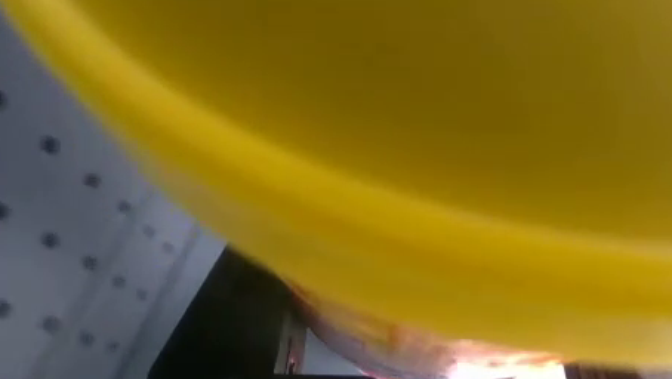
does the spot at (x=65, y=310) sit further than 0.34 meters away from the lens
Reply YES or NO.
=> NO
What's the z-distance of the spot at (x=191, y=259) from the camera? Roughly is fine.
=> It's roughly 26 centimeters from the lens.
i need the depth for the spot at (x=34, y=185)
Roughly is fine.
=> About 16 centimeters.
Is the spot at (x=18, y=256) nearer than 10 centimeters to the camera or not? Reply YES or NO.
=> NO
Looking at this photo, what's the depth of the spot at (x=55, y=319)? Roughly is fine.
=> Roughly 19 centimeters from the viewpoint.
